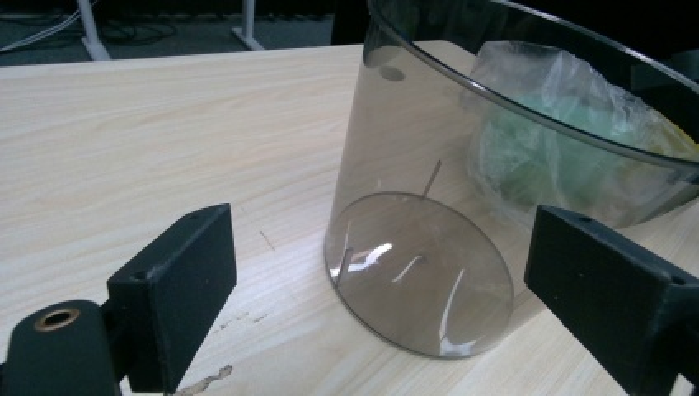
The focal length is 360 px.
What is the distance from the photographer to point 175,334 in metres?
0.07

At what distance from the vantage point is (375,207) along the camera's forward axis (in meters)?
0.16

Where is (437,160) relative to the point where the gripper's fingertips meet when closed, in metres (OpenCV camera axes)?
(0.021, -0.021, 0.012)

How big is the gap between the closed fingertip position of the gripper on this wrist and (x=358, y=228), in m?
0.07

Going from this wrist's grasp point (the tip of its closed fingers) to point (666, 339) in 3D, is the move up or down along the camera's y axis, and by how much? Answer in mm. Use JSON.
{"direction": "down", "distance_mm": 17}

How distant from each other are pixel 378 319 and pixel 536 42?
7.14 inches

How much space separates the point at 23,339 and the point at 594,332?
0.10 m

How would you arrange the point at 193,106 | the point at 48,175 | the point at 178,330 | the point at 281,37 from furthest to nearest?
the point at 281,37 → the point at 193,106 → the point at 48,175 → the point at 178,330

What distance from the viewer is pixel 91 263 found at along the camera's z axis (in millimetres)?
204

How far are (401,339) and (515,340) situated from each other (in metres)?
0.09

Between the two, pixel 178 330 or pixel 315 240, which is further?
pixel 315 240

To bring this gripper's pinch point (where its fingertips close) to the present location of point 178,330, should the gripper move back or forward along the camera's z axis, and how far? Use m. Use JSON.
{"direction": "back", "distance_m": 0.045}

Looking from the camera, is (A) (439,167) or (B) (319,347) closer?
(A) (439,167)

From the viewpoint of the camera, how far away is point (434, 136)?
0.12 metres

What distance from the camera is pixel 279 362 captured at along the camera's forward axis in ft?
0.62

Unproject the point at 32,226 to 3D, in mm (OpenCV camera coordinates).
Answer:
(-190, 17, 212)

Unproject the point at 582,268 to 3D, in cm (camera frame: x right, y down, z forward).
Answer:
(5.1, 1.5, 7.8)

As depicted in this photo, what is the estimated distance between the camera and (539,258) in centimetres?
9.3

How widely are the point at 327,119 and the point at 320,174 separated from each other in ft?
0.29

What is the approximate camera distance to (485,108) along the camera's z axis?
105mm

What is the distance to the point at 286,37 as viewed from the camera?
2.25 m

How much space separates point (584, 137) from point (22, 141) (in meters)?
0.34

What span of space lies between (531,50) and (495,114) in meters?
0.13

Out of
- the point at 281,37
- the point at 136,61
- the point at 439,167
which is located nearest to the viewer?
the point at 439,167

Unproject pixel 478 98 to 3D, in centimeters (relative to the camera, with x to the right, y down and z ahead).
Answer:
(3.8, -2.9, 10.4)

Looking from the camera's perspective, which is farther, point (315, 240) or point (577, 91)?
point (315, 240)

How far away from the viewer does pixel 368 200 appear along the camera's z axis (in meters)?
0.16
